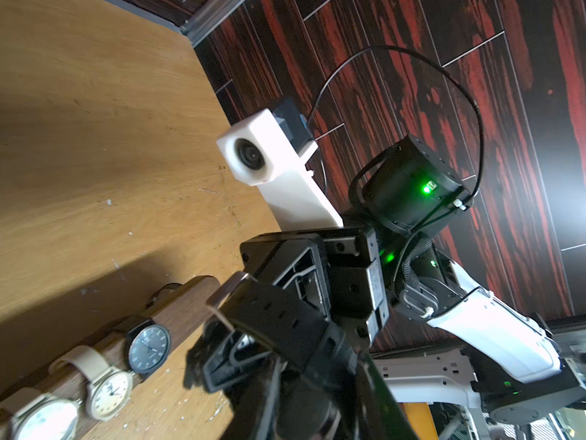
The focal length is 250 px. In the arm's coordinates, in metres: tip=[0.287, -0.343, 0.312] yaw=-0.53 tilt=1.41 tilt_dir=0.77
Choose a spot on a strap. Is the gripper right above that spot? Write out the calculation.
Strap: pixel (83, 356)
Going straight down, the gripper lands at: (58, 419)
Gap right in the image ≈ -0.004 m
Gap up in the image ≈ 0.038 m
Image right, in the arm's axes = (cos(yaw), sin(yaw)) = (cos(-0.53), sin(-0.53)) = (0.863, -0.506)
Image up, in the arm's axes = (-sin(yaw), cos(yaw)) = (0.506, 0.863)
Move = gap right · image right + gap up · image up = -0.004 · (0.863, -0.506) + 0.038 · (0.506, 0.863) = (0.016, 0.035) m
New position = tip + move = (0.287, -0.343) + (0.016, 0.035) = (0.303, -0.308) m
Distance to move = √(0.016² + 0.035²) = 0.038 m
Lined up (within 0.02 m)? 0.038 ≥ 0.02, so no
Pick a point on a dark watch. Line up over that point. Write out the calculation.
Dark watch: pixel (147, 335)
Going straight down, the gripper lands at: (58, 419)
Gap right in the image ≈ 0.033 m
Gap up in the image ≈ 0.066 m
Image right, in the arm's axes = (cos(yaw), sin(yaw)) = (cos(-0.53), sin(-0.53)) = (0.863, -0.506)
Image up, in the arm's axes = (-sin(yaw), cos(yaw)) = (0.506, 0.863)
Move = gap right · image right + gap up · image up = 0.033 · (0.863, -0.506) + 0.066 · (0.506, 0.863) = (0.062, 0.040) m
New position = tip + move = (0.287, -0.343) + (0.062, 0.040) = (0.349, -0.303) m
Distance to move = √(0.062² + 0.040²) = 0.074 m
Lined up already (within 0.02 m)? 0.074 ≥ 0.02, so no
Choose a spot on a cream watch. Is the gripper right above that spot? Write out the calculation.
Cream watch: pixel (110, 382)
Going straight down, the gripper lands at: (58, 419)
Gap right in the image ≈ 0.021 m
Gap up in the image ≈ 0.025 m
Image right, in the arm's axes = (cos(yaw), sin(yaw)) = (cos(-0.53), sin(-0.53)) = (0.863, -0.506)
Image up, in the arm's axes = (-sin(yaw), cos(yaw)) = (0.506, 0.863)
Move = gap right · image right + gap up · image up = 0.021 · (0.863, -0.506) + 0.025 · (0.506, 0.863) = (0.031, 0.011) m
New position = tip + move = (0.287, -0.343) + (0.031, 0.011) = (0.318, -0.332) m
Distance to move = √(0.031² + 0.011²) = 0.033 m
Lined up (within 0.02 m)? 0.033 ≥ 0.02, so no
